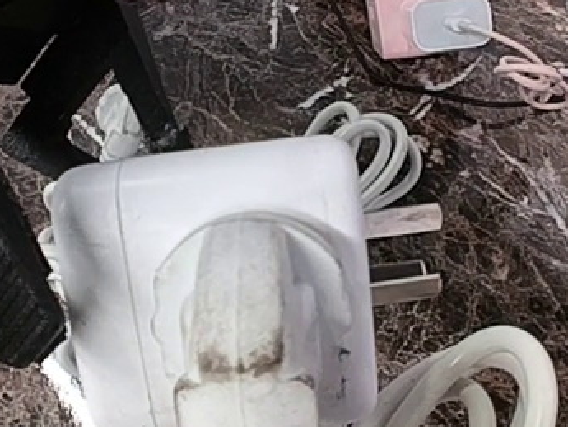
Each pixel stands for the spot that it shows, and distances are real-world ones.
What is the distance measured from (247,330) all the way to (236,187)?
0.028m

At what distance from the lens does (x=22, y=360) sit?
0.084m

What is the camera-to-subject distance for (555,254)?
11.51 inches

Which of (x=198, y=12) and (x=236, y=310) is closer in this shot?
(x=236, y=310)

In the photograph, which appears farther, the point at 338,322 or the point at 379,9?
the point at 379,9

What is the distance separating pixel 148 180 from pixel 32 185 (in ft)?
1.009

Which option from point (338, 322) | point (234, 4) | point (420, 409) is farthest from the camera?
point (234, 4)

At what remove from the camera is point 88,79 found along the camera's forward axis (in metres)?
0.174

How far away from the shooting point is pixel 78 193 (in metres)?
0.092

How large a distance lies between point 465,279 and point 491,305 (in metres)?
0.021

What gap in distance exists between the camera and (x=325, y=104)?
1.170ft

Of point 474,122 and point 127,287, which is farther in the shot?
point 474,122

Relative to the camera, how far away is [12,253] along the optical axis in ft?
0.256

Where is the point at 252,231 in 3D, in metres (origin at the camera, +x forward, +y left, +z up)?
(0.085, 0.005, -0.003)

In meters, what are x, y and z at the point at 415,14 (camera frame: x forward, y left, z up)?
(0.265, -0.067, 0.098)

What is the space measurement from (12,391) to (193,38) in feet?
0.900

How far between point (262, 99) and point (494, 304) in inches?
7.64

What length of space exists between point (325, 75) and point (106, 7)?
0.217m

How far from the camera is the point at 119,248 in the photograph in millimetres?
93

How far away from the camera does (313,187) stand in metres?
0.095

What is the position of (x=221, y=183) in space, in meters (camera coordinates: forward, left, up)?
(0.093, 0.010, 0.005)

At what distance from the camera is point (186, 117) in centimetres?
36.9

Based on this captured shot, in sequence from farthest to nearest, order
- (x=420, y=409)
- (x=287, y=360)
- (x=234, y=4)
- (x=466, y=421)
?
(x=234, y=4), (x=466, y=421), (x=420, y=409), (x=287, y=360)
